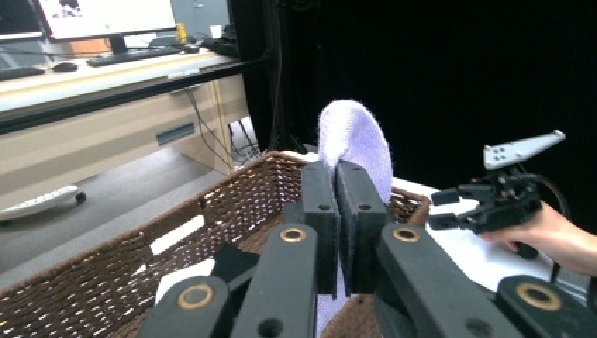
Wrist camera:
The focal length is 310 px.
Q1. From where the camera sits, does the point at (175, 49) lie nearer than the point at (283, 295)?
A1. No.

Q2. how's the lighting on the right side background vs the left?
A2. right is very dark, left is bright

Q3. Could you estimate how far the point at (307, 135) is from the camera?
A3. 1.83 m.

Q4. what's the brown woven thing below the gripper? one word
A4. basket

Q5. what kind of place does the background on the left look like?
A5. office or lab with desks

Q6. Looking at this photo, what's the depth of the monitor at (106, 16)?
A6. 1.54 m.

